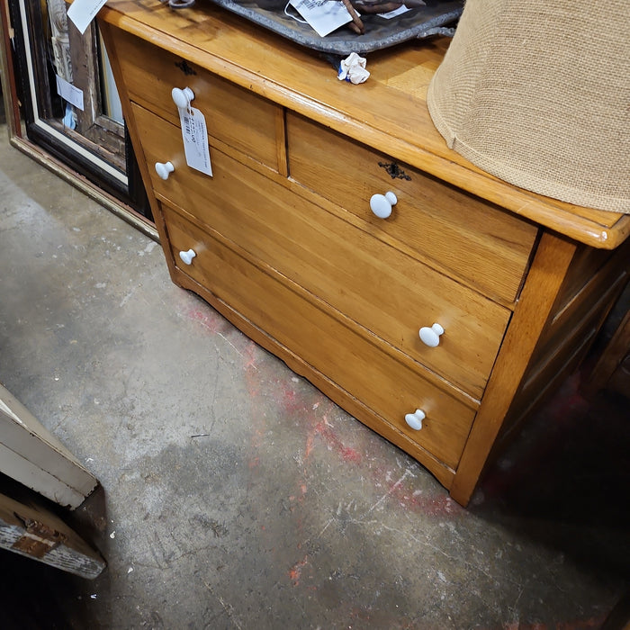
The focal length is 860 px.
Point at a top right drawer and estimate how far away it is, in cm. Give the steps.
Location: (415, 211)
Edge pixels: (287, 138), (525, 271)
Span in pixels = sqrt((525 - 287)^2 + (271 - 138)^2) = 273 px
Physical span ≈ 41.0 cm
Depth = focal length * physical span / span in pixels = 860 * 41.0 / 273 = 129.2 cm
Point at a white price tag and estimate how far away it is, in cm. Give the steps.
Location: (195, 139)
Edge pixels: (188, 107), (205, 174)
Span in pixels = sqrt((205 - 188)^2 + (174 - 107)^2) = 69 px
Physical span ≈ 12.6 cm
Depth = focal length * physical span / span in pixels = 860 * 12.6 / 69 = 157.0 cm
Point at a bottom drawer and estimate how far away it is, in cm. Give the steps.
Location: (325, 340)
Edge pixels: (163, 208), (465, 440)
Span in pixels = sqrt((465 - 163)^2 + (440 - 208)^2) = 381 px
Physical span ≈ 74.7 cm
Depth = focal length * physical span / span in pixels = 860 * 74.7 / 381 = 168.6 cm
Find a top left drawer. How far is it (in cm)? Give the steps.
Location: (211, 98)
Edge pixels: (117, 51), (283, 145)
Span in pixels = sqrt((283 - 117)^2 + (145 - 51)^2) = 191 px
Physical span ≈ 33.0 cm
Depth = focal length * physical span / span in pixels = 860 * 33.0 / 191 = 148.6 cm
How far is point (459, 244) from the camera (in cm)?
127.7
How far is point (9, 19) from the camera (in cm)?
230.1
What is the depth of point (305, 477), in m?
1.71
